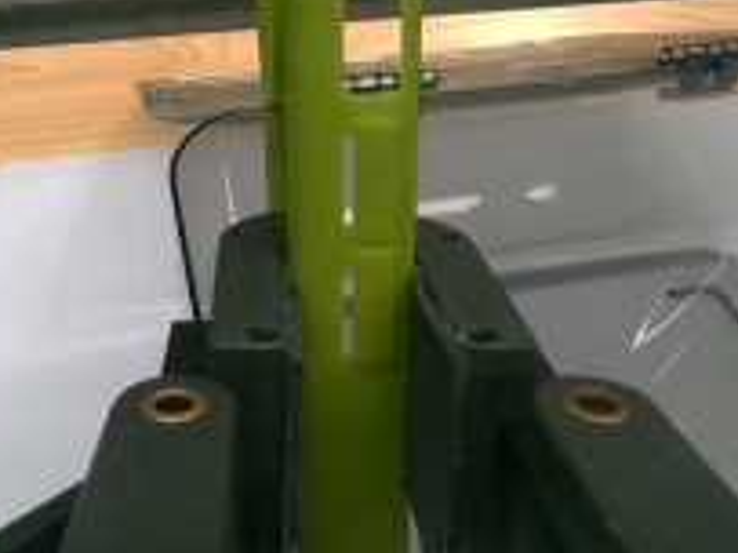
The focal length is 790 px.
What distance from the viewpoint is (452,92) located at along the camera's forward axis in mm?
228

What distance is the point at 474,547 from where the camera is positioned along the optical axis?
0.279ft

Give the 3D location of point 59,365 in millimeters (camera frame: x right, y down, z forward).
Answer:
(-106, 31, 261)

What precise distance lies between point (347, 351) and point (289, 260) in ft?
0.041

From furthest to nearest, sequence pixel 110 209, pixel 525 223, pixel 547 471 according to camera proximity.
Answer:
pixel 525 223, pixel 110 209, pixel 547 471

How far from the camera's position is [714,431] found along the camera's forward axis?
29.1 cm

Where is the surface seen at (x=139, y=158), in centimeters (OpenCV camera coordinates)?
(-9.6, -4.9, 31.9)

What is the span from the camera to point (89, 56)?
0.376 m

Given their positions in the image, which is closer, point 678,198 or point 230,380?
point 230,380

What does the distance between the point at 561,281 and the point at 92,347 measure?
6.99 inches

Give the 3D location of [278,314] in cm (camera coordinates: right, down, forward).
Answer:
(-1.0, 0.4, 8.2)

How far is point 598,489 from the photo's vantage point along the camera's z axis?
6.5cm

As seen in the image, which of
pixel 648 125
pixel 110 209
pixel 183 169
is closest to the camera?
pixel 183 169

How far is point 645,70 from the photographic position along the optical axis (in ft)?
0.807

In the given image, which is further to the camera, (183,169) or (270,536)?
(183,169)

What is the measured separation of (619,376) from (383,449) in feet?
0.720

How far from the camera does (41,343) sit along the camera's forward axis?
0.265 m

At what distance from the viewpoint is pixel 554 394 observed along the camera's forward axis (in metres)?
0.077

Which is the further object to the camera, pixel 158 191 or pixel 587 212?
pixel 587 212

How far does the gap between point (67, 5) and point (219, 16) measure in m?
0.267

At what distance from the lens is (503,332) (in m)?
0.083

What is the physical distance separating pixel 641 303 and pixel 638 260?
0.82 inches

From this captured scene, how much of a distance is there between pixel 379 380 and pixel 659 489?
0.116ft
